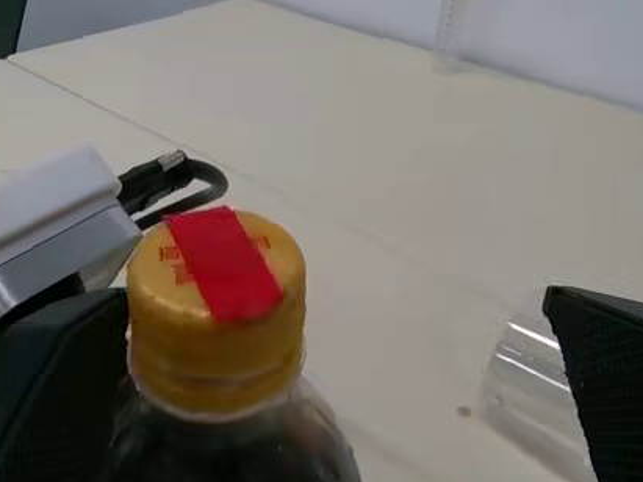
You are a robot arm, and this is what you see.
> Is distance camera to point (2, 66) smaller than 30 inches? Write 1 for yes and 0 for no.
1
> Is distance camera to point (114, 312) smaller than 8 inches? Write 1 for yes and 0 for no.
1
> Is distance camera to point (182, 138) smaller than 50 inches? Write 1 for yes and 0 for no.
1
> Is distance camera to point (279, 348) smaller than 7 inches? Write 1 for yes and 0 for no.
1
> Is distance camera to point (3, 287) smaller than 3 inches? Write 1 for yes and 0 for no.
0
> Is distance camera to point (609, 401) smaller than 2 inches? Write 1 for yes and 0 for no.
0
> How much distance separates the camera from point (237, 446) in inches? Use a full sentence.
The distance from the camera to point (237, 446) is 4 inches.
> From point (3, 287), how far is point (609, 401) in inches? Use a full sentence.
As the crow flies, point (3, 287) to point (609, 401) is 4 inches.
